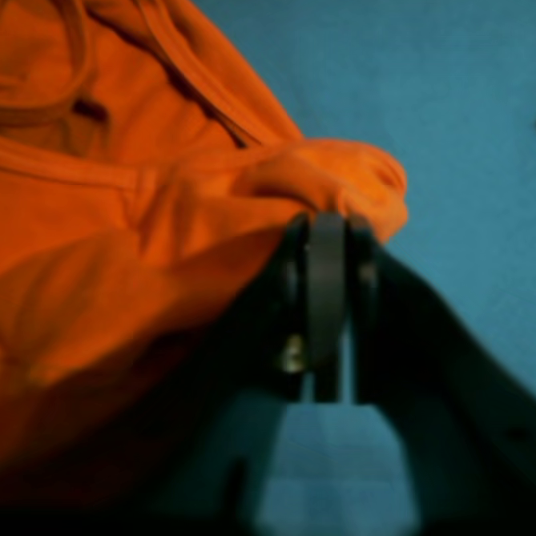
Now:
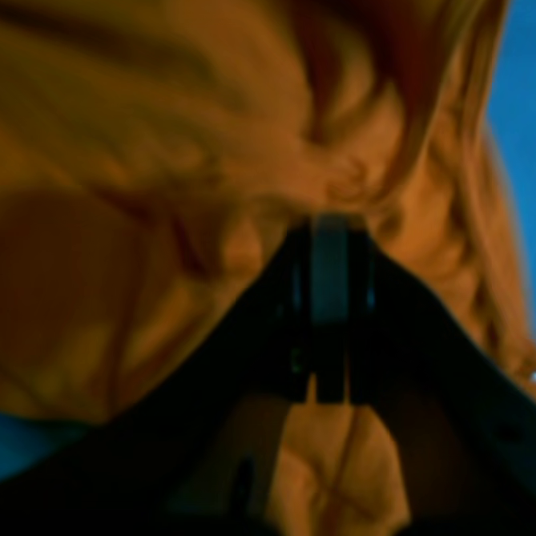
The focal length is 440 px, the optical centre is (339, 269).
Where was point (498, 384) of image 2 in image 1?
on the gripper
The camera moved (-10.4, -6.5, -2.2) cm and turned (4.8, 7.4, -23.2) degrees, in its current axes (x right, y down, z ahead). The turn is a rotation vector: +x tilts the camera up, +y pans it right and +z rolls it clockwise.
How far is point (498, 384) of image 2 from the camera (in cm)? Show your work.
In image 1: it moves with the camera, so can't triangulate
Estimated depth ≈ 6.4 cm
